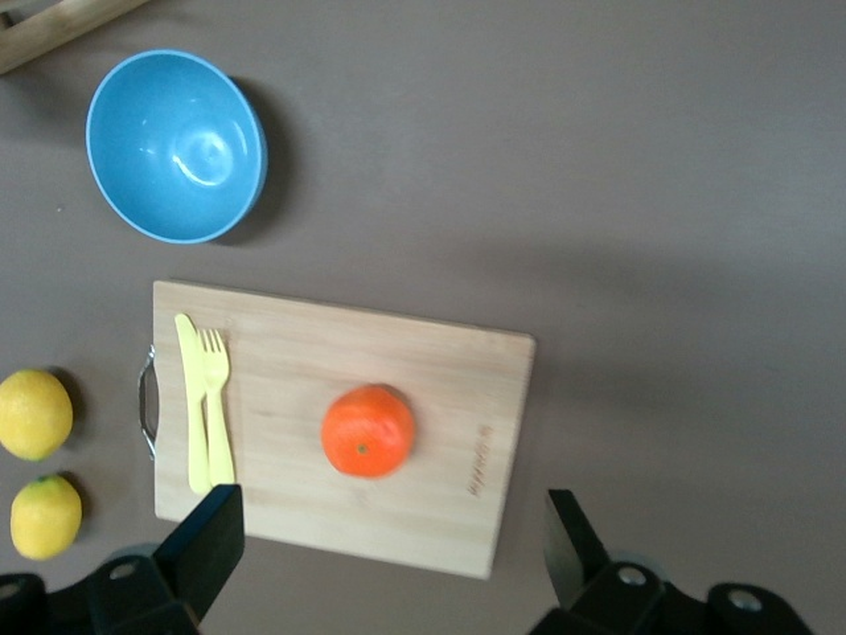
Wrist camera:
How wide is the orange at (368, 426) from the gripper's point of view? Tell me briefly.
I'd say 2.9 inches.

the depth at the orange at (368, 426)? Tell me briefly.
Roughly 15.7 inches from the viewpoint.

